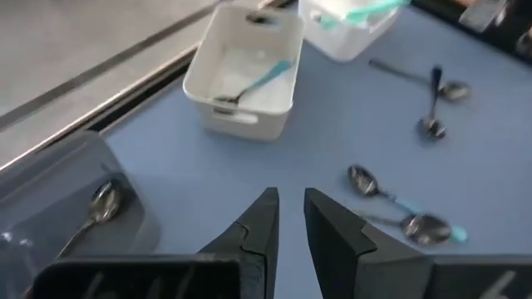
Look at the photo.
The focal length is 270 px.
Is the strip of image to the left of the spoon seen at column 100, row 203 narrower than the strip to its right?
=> yes
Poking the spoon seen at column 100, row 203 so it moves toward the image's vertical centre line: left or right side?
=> left
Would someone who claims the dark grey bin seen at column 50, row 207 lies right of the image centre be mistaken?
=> yes
